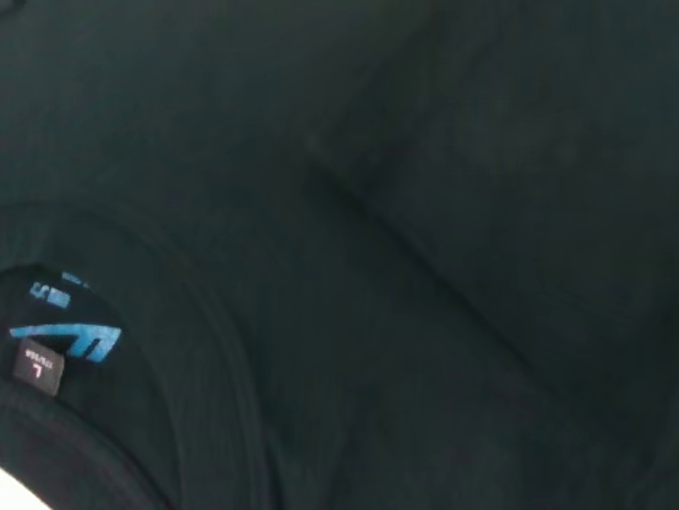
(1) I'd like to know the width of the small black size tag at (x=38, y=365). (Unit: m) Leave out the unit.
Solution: 0.011
